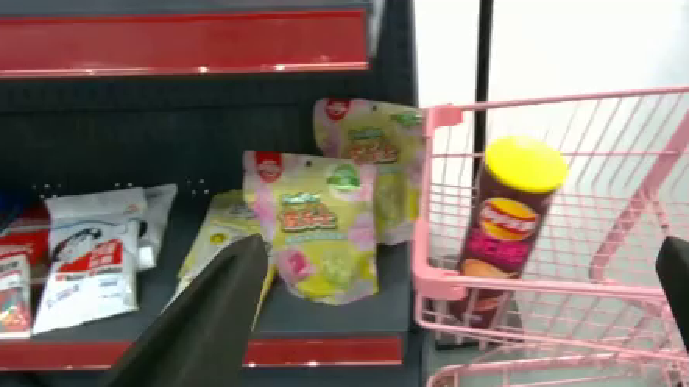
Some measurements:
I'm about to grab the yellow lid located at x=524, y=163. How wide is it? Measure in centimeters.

6.9 centimeters

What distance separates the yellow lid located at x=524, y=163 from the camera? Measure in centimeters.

43.0 centimeters

